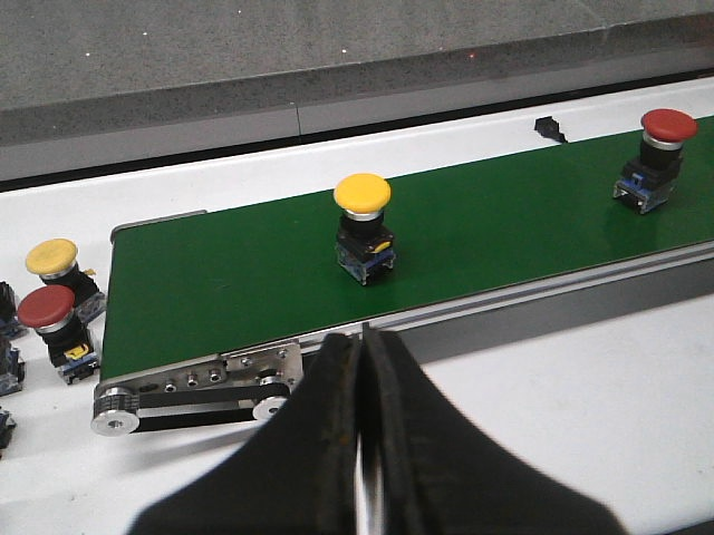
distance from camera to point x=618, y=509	34.9 centimetres
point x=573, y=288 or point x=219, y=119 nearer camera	Point x=573, y=288
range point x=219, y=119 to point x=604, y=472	49.8 centimetres
